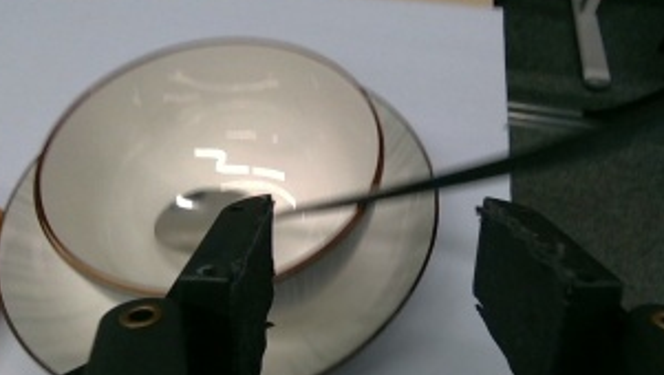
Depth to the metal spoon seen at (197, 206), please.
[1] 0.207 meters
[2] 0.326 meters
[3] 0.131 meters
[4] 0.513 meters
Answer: [1]
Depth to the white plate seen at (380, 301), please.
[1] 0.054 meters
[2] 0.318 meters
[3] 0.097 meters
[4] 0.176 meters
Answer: [4]
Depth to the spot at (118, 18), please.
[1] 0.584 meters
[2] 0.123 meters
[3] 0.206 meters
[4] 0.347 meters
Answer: [4]
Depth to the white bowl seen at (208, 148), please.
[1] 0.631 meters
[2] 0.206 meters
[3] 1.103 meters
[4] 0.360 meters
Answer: [2]
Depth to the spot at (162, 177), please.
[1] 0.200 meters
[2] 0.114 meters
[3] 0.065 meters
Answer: [1]
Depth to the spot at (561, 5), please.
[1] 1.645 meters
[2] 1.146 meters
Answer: [1]
